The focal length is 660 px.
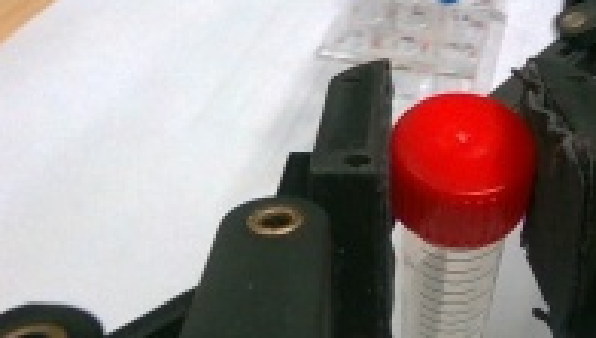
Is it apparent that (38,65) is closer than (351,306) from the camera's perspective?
No

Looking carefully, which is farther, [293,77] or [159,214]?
[293,77]

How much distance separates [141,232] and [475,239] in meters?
0.284

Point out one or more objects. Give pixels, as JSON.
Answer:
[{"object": "clear graduated tube", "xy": [454, 330]}]

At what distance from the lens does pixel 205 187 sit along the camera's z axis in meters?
0.367

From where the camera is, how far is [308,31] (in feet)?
1.499

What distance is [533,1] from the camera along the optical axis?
451 millimetres

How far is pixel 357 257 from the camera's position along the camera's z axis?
7.7 cm

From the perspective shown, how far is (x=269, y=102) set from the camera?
1.345 feet

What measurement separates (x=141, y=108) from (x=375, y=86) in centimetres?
34.6

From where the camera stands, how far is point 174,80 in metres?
0.435

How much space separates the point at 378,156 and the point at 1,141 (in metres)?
0.382

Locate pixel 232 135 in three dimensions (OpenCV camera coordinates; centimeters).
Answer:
(-3.6, -2.0, 39.2)

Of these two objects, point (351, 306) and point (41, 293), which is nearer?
point (351, 306)

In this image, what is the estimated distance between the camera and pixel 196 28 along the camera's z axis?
18.61 inches

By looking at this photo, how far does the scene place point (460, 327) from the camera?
10.6cm

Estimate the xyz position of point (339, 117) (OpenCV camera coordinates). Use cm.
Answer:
(0.5, -0.7, 8.4)

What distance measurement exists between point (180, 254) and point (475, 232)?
266mm
